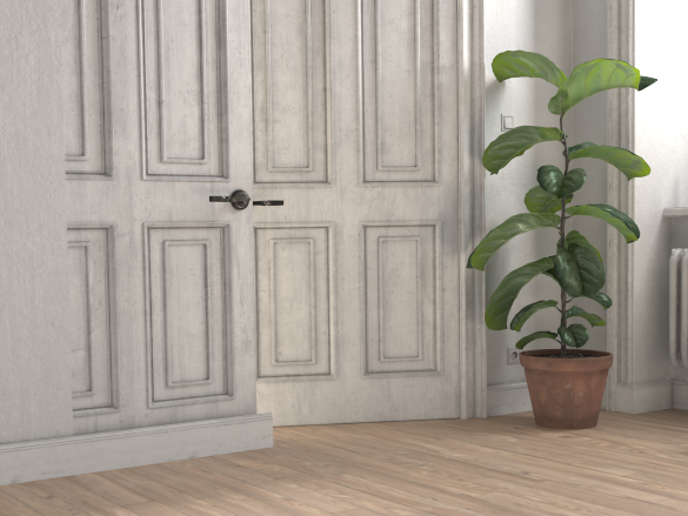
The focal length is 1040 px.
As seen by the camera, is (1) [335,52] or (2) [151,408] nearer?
(2) [151,408]

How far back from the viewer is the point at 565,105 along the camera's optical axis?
4.57m

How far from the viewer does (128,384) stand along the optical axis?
3809mm

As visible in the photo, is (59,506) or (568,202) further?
(568,202)

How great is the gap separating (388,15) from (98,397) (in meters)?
2.14

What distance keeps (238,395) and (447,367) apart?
1108mm

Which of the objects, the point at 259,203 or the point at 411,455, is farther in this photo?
the point at 259,203

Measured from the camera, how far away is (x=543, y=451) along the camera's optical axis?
4.01 metres

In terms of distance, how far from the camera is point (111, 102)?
12.3 feet

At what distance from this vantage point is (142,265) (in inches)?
151

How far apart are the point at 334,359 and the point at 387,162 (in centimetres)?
91

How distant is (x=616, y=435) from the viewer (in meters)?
4.34

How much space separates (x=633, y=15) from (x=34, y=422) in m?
3.18

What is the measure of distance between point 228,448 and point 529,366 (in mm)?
1363

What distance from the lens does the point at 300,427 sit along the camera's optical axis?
15.0ft

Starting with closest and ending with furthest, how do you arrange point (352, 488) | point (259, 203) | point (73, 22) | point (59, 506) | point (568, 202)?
point (59, 506), point (352, 488), point (73, 22), point (259, 203), point (568, 202)

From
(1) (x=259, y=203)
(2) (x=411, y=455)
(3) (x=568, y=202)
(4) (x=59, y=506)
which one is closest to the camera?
(4) (x=59, y=506)

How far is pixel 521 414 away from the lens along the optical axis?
487 centimetres

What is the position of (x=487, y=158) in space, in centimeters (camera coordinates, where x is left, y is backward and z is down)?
(-63, -467, -44)

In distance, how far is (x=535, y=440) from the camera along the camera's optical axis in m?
4.24

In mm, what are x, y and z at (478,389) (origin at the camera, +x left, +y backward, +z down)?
(-608, -4783, 601)

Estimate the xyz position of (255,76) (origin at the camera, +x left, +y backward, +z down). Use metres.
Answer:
(0.39, -4.56, -0.79)

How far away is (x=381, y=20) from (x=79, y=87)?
1.53 meters
